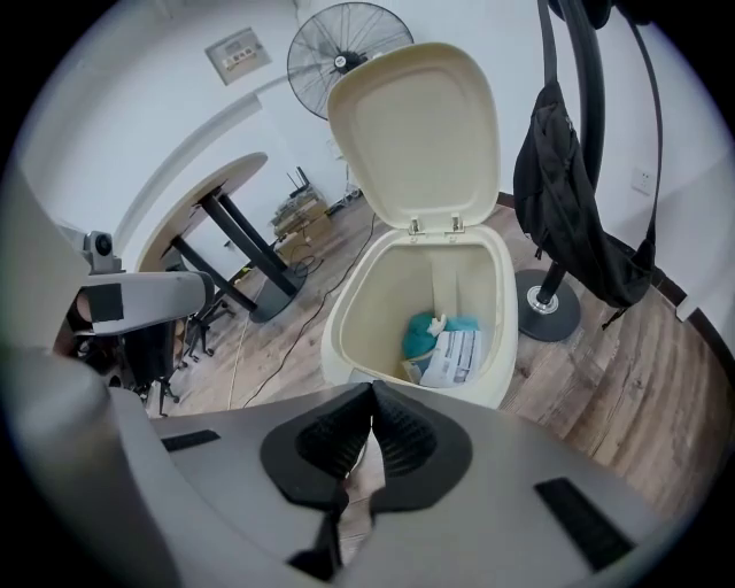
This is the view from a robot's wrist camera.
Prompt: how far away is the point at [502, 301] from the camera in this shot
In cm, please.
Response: About 15.1 cm.

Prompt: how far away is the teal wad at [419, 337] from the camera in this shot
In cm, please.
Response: About 43.7 cm.

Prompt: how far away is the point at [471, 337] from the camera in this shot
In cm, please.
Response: About 38.1 cm.

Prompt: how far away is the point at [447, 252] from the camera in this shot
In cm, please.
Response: About 27.5 cm.

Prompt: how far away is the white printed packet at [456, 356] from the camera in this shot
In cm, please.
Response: About 37.1 cm.

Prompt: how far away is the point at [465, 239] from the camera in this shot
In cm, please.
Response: About 23.0 cm.

